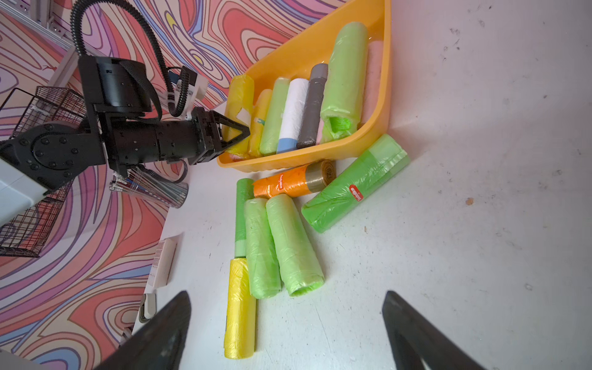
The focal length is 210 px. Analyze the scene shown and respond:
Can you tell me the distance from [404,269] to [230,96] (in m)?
0.443

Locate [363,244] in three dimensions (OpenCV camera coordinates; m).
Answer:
(0.103, 0.073, 0.273)

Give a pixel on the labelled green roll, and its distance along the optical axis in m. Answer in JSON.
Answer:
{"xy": [355, 184], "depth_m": 0.267}

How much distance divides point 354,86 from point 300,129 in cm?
12.4

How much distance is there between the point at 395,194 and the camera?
26.9cm

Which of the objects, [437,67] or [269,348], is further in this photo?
[269,348]

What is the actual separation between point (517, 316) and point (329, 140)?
0.787 feet

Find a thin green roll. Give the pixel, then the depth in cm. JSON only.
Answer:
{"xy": [241, 218], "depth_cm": 39.5}

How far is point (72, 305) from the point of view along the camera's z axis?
57.0 centimetres

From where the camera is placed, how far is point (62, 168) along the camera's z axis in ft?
0.801

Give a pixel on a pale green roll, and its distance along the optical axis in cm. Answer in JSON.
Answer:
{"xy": [275, 114], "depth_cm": 41.2}

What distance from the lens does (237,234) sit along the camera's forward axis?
0.387 meters

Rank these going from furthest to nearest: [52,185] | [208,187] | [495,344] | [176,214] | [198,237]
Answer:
1. [176,214]
2. [208,187]
3. [198,237]
4. [52,185]
5. [495,344]

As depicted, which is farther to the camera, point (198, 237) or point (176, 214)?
point (176, 214)

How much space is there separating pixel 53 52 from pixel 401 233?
0.969 meters

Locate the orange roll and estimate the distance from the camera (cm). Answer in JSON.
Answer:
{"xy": [289, 182], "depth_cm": 34.0}

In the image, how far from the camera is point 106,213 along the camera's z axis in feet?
2.120

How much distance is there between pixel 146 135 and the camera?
0.298m

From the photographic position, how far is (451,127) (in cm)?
25.1

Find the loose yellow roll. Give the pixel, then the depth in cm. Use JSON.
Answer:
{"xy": [239, 307], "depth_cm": 32.8}

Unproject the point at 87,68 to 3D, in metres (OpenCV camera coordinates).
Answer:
(-0.232, -0.127, 0.243)

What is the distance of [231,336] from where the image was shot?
12.33 inches
